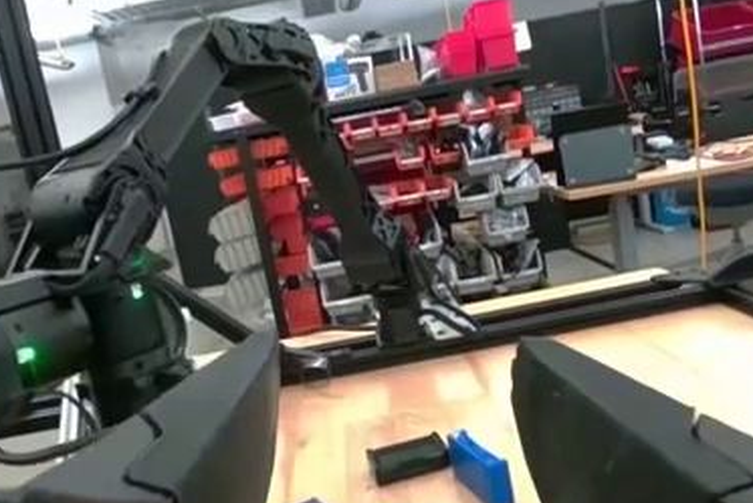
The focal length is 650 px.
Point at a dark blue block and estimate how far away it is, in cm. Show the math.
Pixel: (481, 471)
Edge pixels: (449, 443), (512, 497)
Span in pixels = √((512 - 449)² + (497 - 443)²) = 83 px
Real span ≈ 6.2 cm
Depth = focal length × real span / span in pixels = 650 × 6.2 / 83 = 48.6 cm
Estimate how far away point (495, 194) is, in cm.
231.7
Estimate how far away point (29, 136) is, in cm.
71.7
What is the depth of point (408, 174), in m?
2.430
